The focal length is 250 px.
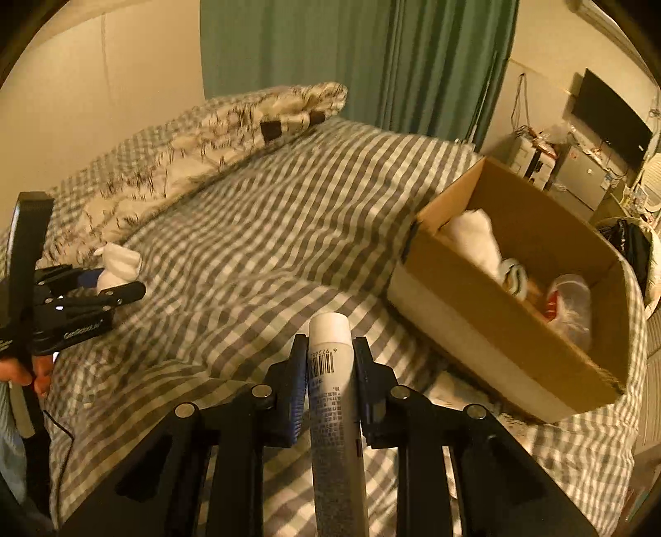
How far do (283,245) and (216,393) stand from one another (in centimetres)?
18.8

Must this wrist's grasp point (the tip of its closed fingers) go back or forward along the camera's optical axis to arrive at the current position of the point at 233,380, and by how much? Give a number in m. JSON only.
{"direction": "forward", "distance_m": 0.021}

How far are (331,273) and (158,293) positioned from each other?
8.01 inches

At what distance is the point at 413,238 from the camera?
0.153 meters

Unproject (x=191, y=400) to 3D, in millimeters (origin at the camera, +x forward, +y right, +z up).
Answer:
(129, -87, -77)

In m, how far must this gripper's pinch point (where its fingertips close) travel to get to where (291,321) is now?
0.056

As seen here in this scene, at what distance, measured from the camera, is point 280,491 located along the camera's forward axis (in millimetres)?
99

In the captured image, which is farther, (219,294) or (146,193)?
(146,193)

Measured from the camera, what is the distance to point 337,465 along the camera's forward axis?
7.1 cm

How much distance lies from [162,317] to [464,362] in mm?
286

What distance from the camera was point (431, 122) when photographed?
5.473 feet

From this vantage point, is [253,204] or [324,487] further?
[253,204]

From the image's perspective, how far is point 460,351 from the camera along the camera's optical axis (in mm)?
172

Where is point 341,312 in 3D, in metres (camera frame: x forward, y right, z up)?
(0.189, 0.009, -0.026)

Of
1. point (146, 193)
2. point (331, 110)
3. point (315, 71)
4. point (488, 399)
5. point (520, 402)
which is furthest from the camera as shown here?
point (315, 71)

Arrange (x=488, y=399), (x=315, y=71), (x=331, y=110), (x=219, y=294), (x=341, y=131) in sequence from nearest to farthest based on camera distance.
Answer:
1. (x=488, y=399)
2. (x=219, y=294)
3. (x=331, y=110)
4. (x=341, y=131)
5. (x=315, y=71)

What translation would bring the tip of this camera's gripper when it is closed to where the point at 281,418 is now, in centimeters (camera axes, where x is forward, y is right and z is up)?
(-6.2, -1.6, -0.6)

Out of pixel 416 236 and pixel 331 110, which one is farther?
pixel 331 110

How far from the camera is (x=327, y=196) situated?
304mm

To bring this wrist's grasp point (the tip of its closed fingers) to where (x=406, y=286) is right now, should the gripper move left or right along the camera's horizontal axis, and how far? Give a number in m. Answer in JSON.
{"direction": "right", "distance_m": 0.054}

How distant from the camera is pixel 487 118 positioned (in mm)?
1359

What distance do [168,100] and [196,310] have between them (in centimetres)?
73.7

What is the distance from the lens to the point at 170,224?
318mm

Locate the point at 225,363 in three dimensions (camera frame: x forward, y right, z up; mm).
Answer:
(159, -72, -59)

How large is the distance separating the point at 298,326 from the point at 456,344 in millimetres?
118

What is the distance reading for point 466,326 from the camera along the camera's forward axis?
15.2cm

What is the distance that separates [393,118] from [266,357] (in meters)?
2.228
